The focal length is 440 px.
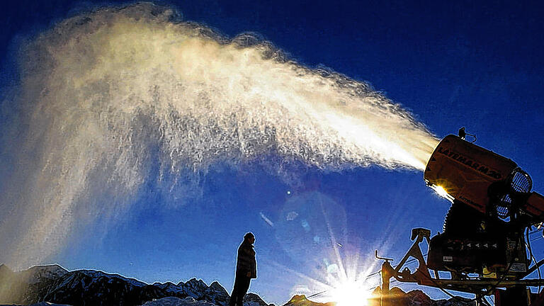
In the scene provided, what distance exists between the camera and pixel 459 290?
1210 cm

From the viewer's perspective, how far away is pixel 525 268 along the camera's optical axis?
10.8 metres

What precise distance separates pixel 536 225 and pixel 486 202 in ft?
3.92

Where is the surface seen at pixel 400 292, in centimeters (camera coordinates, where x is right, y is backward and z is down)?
(414, -1423, 449)

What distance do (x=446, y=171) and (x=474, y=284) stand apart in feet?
9.72

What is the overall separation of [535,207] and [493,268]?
1830 mm

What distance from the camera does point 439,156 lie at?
40.2 ft

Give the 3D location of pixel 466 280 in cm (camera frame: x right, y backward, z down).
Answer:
(489, -1110, 321)

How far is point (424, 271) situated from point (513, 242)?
7.42ft

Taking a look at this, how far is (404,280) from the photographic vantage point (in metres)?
11.9

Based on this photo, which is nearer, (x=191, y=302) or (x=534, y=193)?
(x=534, y=193)

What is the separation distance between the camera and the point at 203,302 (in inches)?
524

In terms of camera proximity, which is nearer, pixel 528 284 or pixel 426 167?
pixel 528 284

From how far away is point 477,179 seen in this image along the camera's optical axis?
1140 cm

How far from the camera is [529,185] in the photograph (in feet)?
36.2

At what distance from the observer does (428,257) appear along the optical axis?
38.1ft

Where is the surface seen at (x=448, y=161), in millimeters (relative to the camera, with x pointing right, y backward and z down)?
(4818, -12039, 222)

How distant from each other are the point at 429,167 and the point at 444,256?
8.13 ft

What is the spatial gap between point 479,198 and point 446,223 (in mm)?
1110

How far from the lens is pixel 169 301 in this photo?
43.1ft

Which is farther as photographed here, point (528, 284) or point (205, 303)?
point (205, 303)
